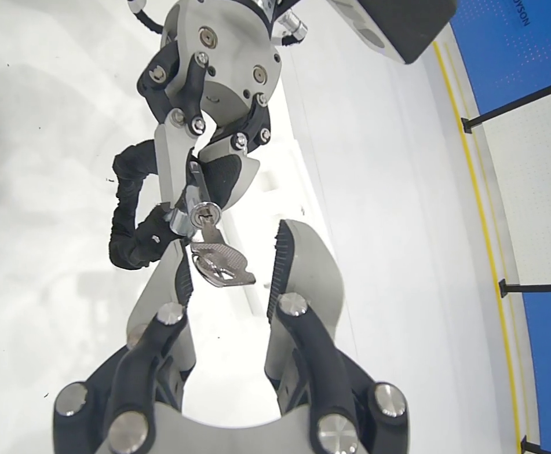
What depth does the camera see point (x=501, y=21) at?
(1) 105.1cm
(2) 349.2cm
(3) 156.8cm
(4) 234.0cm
(4)
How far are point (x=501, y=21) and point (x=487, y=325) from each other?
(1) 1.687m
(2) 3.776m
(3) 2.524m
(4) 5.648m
(3)
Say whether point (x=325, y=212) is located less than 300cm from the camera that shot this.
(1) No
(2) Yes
(2)
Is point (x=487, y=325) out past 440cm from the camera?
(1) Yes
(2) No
(2)
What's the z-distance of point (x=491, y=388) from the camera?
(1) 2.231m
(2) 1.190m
(1)
